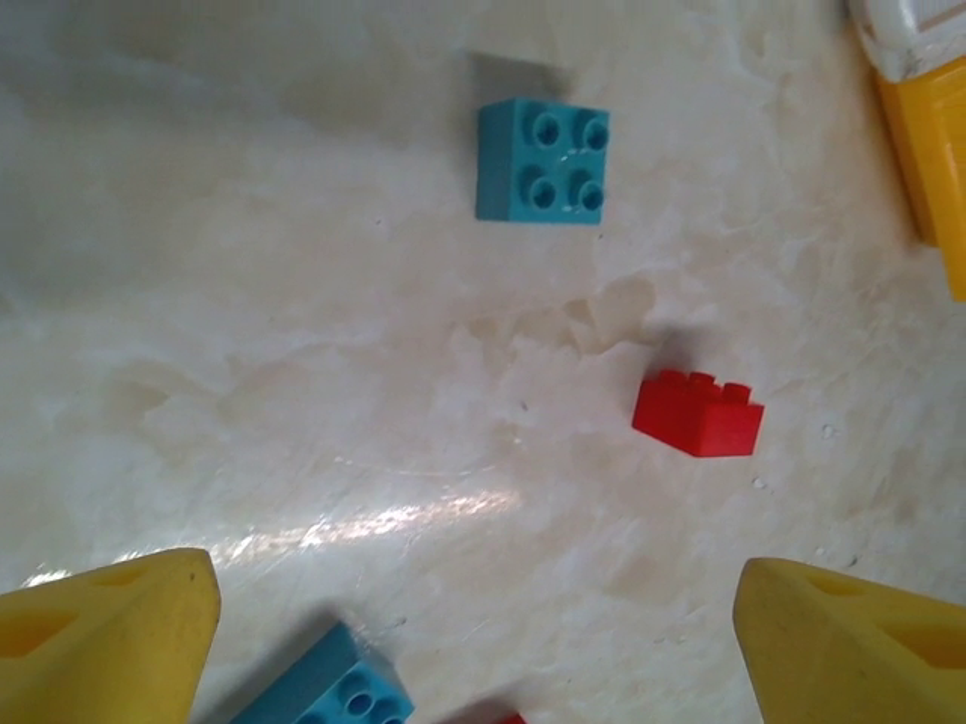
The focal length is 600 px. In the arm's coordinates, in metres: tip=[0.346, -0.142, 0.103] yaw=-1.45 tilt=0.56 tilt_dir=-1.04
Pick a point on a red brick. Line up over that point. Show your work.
Red brick: at (696, 415)
Spot straight below the gripper: (321, 423)
Gap right in the image ≈ 0.120 m
Gap up in the image ≈ -0.009 m
Image right, in the arm's axes = (cos(yaw), sin(yaw)) = (cos(-1.45), sin(-1.45)) = (0.121, -0.993)
Image up, in the arm's axes = (-sin(yaw), cos(yaw)) = (0.993, 0.121)
Move = gap right × image right + gap up × image up = 0.120 × (0.121, -0.993) + (-0.009) × (0.993, 0.121) = (0.006, -0.120) m
Goal = tip + move = (0.346, -0.142) + (0.006, -0.120) = (0.352, -0.262) m
Length of the move = √(0.006² + (-0.120)²) = 0.120 m
Already lined up (within 0.02 m)? 0.120 ≥ 0.02, so no
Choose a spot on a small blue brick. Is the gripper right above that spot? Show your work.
Small blue brick: at (542, 159)
Spot straight below the gripper: (321, 423)
Gap right in the image ≈ 0.058 m
Gap up in the image ≈ 0.072 m
Image right, in the arm's axes = (cos(yaw), sin(yaw)) = (cos(-1.45), sin(-1.45)) = (0.121, -0.993)
Image up, in the arm's axes = (-sin(yaw), cos(yaw)) = (0.993, 0.121)
Move = gap right × image right + gap up × image up = 0.058 × (0.121, -0.993) + 0.072 × (0.993, 0.121) = (0.079, -0.049) m
Goal = tip + move = (0.346, -0.142) + (0.079, -0.049) = (0.425, -0.191) m
Length of the move = √(0.079² + (-0.049)²) = 0.093 m
Lined up (within 0.02 m)? 0.093 ≥ 0.02, so no
